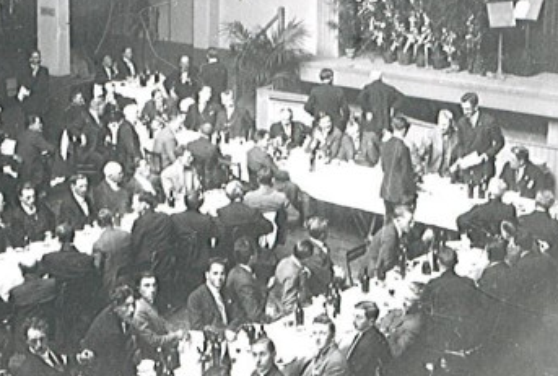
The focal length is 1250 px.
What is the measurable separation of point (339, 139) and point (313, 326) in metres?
5.52

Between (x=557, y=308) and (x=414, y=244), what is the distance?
69.4 inches

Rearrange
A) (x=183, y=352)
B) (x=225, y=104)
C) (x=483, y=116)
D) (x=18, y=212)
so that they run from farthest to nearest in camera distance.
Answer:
(x=225, y=104) → (x=483, y=116) → (x=18, y=212) → (x=183, y=352)

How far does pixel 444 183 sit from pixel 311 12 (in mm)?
9355

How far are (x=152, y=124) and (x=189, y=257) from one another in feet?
17.9

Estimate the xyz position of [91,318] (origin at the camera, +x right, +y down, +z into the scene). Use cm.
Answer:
(-169, 118, 1132)

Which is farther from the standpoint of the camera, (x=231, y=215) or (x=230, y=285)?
(x=231, y=215)

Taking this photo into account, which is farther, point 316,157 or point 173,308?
point 316,157

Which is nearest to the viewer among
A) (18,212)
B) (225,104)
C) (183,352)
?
(183,352)

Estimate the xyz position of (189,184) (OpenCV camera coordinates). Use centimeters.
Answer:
(-101, -4, 1403)

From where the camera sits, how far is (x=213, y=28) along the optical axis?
79.8 ft

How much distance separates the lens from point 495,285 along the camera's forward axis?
11032 mm

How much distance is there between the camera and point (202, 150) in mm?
14596

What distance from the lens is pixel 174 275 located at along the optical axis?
12426mm

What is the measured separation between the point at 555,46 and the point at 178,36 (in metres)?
7.66

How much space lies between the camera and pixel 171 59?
79.3 feet

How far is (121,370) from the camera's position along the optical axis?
9326mm

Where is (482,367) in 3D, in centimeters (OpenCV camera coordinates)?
(180, 158, 1122)

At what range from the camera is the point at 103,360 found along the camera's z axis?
935 centimetres

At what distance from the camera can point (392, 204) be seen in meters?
13.8

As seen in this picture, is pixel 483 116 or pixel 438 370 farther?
pixel 483 116

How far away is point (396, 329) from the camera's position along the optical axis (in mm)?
10472

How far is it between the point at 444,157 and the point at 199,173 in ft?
10.1
